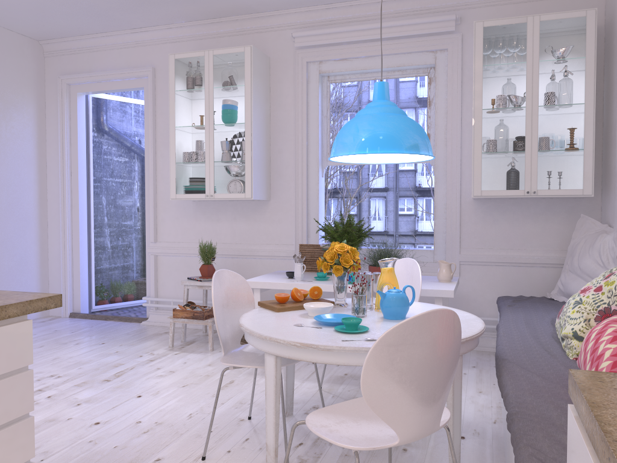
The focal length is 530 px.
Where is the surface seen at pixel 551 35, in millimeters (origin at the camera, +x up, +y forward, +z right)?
(1397, 3807, 1732)

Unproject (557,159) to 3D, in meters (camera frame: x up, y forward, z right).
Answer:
(0.52, 3.82, 1.78)

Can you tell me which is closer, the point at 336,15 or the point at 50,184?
the point at 336,15

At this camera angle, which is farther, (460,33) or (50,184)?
(50,184)

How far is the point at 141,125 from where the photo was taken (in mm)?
6311

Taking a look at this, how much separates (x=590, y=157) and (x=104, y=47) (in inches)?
182

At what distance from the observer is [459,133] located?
14.4ft

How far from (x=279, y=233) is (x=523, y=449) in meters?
3.62

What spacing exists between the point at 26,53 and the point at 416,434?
221 inches

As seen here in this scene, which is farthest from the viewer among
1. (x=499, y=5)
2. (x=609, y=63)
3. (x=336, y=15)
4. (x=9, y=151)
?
(x=9, y=151)

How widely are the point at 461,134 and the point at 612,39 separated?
1.22 m

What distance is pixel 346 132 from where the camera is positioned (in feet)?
8.93

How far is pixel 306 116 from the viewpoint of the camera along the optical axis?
4.83 meters

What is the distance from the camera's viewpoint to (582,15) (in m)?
3.74

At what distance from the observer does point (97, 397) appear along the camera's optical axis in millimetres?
3255

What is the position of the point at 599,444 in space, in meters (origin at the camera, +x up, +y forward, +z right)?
(-0.28, 0.71, 0.39)

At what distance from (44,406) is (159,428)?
2.68 ft

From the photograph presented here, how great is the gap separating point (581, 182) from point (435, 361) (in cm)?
278

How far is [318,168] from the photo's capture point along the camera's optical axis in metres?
4.84

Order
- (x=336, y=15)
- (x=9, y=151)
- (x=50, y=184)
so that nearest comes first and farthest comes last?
(x=336, y=15), (x=9, y=151), (x=50, y=184)

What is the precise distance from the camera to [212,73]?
4.66 metres

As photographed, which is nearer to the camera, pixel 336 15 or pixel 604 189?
pixel 604 189

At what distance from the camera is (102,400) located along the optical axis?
126 inches
